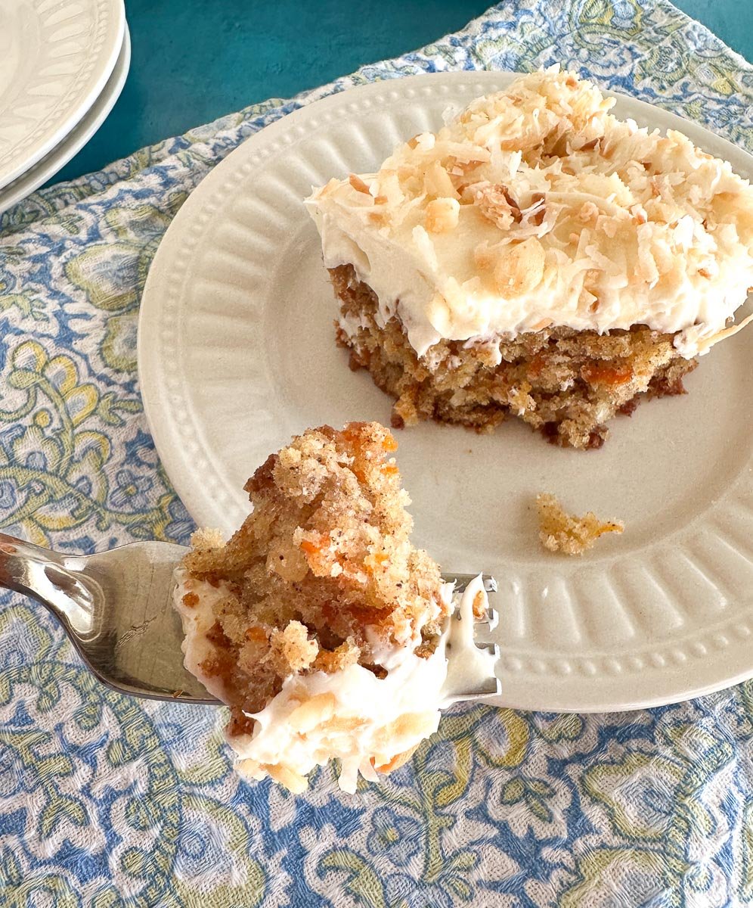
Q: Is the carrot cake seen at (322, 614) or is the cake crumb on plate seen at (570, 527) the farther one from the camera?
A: the cake crumb on plate
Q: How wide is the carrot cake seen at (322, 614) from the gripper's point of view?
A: 0.040 m
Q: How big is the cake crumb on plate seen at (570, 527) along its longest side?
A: 0.014 m
